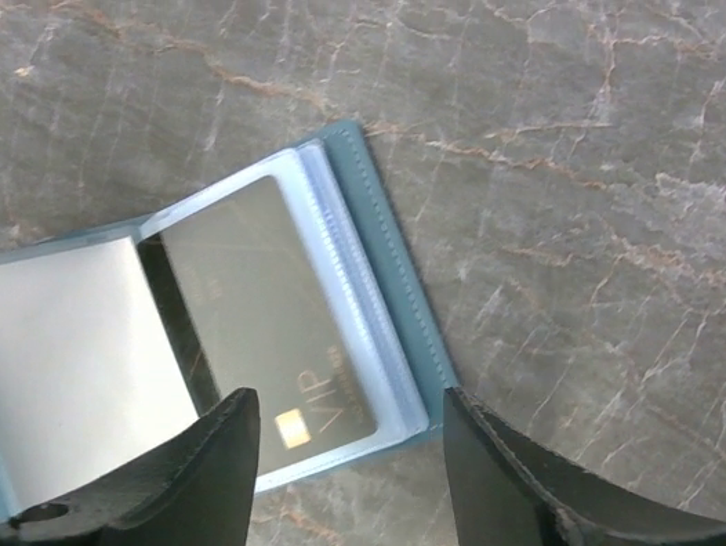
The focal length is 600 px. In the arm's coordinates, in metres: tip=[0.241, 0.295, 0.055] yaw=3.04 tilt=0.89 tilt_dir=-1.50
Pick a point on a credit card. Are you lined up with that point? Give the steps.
Credit card: pixel (250, 325)
Going straight down, the gripper lands at: (374, 386)
Error right in the picture ≈ -0.040 m
Error up in the picture ≈ 0.019 m
Picture right, in the arm's axes = (cos(yaw), sin(yaw)) = (cos(3.04), sin(3.04)) = (-0.995, 0.101)
Picture up, in the arm's axes = (-sin(yaw), cos(yaw)) = (-0.101, -0.995)
Move = error right · picture right + error up · picture up = -0.040 · (-0.995, 0.101) + 0.019 · (-0.101, -0.995) = (0.038, -0.023) m
Target = tip + move = (0.241, 0.295) + (0.038, -0.023) = (0.279, 0.272) m
Distance to move = √(0.038² + (-0.023)²) = 0.044 m
Lined up (within 0.02 m)? 0.044 ≥ 0.02, so no
